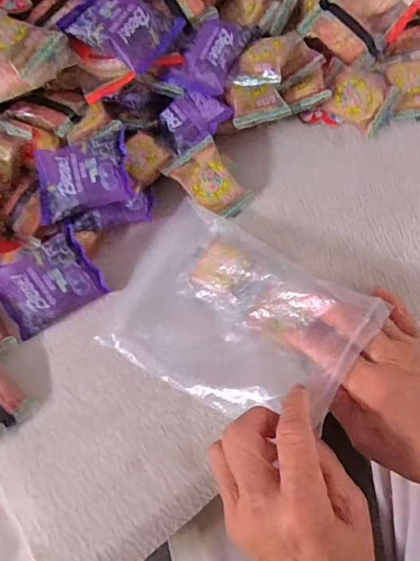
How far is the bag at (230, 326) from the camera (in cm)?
34.6
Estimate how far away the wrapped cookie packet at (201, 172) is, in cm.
40.0
